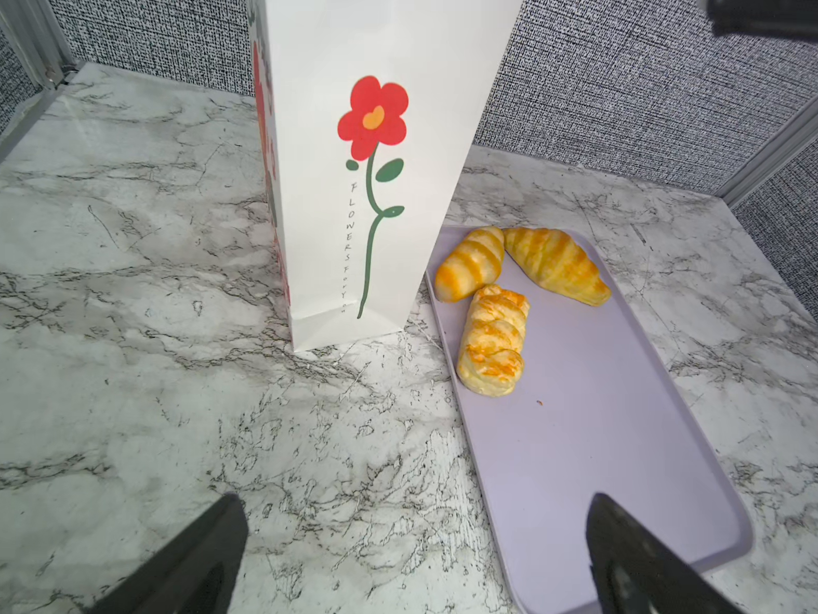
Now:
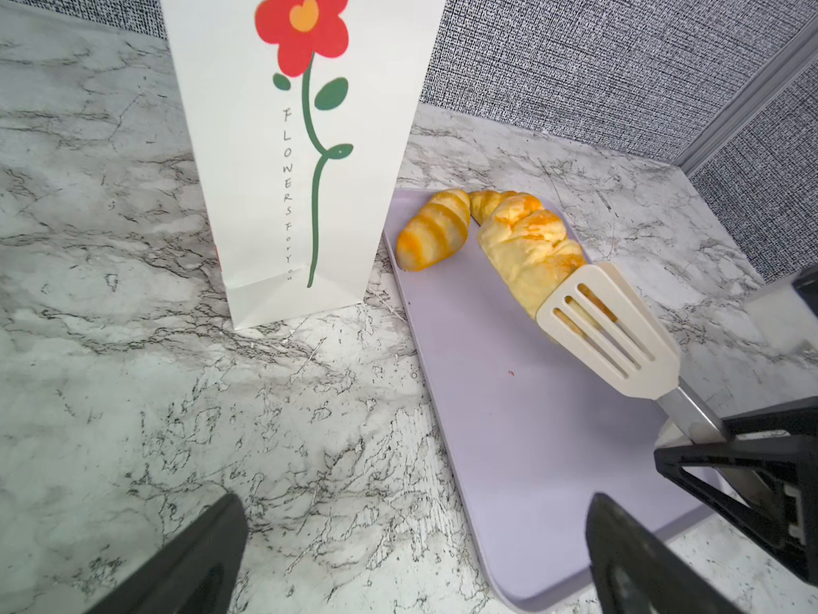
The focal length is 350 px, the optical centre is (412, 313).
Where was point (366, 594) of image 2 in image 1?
[400, 596]
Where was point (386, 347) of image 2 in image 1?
[423, 372]
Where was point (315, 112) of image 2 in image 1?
[376, 183]
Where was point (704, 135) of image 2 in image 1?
[748, 166]
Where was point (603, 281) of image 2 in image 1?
moved
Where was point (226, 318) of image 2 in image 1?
[287, 341]
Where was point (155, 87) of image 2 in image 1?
[232, 138]
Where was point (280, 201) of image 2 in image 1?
[342, 250]
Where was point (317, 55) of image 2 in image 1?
[380, 144]
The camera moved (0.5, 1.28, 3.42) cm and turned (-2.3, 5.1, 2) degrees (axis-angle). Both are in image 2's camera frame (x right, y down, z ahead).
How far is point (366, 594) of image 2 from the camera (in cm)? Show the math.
In image 1: (400, 596)
Lens distortion: small, but non-square pixels can throw off triangulation
Estimated depth ≈ 22.1 cm
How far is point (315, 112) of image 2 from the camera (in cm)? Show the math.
In image 1: (376, 183)
Lens distortion: small, but non-square pixels can throw off triangulation
Estimated depth ≈ 17.1 cm
